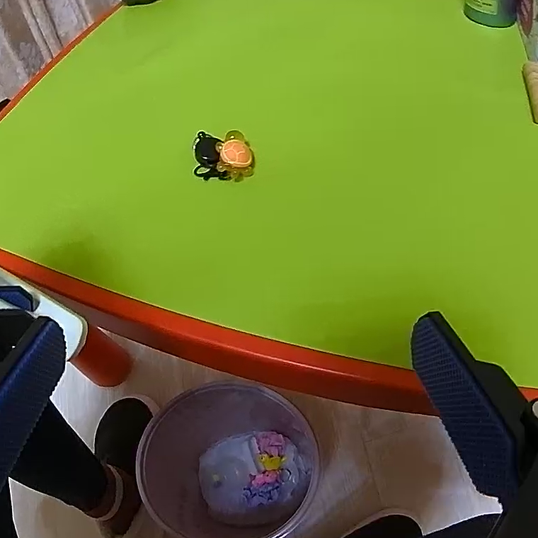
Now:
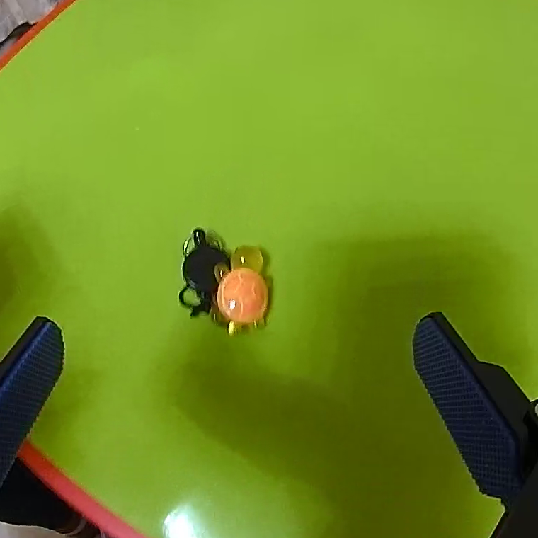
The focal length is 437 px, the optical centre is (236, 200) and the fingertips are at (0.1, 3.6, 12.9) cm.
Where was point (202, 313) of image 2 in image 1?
[211, 177]
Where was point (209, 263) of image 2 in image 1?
[211, 144]
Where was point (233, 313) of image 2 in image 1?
[233, 160]
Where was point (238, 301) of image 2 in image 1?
[234, 153]
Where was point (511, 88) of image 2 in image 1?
[397, 40]
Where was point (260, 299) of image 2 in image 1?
[248, 154]
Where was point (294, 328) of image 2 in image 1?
[272, 171]
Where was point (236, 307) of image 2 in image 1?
[233, 156]
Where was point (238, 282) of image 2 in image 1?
[232, 144]
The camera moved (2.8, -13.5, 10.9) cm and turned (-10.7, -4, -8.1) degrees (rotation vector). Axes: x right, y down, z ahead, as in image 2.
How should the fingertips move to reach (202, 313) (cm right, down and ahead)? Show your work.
In image 1: (211, 177)
Lens distortion: small
Corrected for the turn = (211, 177) rotated by (10.7, 4, 8.1) degrees = (251, 92)
Disparity in y = 92 - 313 = -221 px
Pixels from centre = 92 - 200 = -108 px
Depth = (focal length * move down - pixels from centre * move ahead) / disparity = (437 * (-13.5) - (-108) * 10.9) / (-221) = (-5899.5 - (-1177.2)) / (-221) = -4722.3 / (-221) = 21.4 cm
Right of the camera ≈ -1.7 cm
Down from the camera ≈ 5.7 cm
From the fingertips = (right, down, depth) - fingertips = (-1.7, 5.7, 21.4) - (0.1, 3.6, 12.9) = (-1.8, 2.1, 8.5) cm
Would the fingertips close on that exact spot? no
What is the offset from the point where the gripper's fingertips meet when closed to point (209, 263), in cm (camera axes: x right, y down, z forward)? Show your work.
In image 1: (211, 144)
Lens distortion: small
Corrected for the turn = (211, 144) rotated by (10.7, 4, 8.1) degrees = (256, 57)
Disparity in y = 57 - 263 = -206 px
Pixels from centre = 57 - 200 = -143 px
Depth = (focal length * move down - pixels from centre * move ahead) / disparity = (437 * (-13.5) - (-143) * 10.9) / (-206) = (-5899.5 - (-1558.7)) / (-206) = -4340.8 / (-206) = 21.1 cm
Right of the camera = (x - centre x) * depth / focal length = (209 - 236) * 21.1 / 437 = -1.3 cm
Down from the camera = (y - centre y) * depth / focal length = (263 - 200) * 21.1 / 437 = 3.0 cm
From the fingertips = (right, down, depth) - fingertips = (-1.3, 3.0, 21.1) - (0.1, 3.6, 12.9) = (-1.4, -0.6, 8.2) cm
Would the fingertips close on that exact spot? no
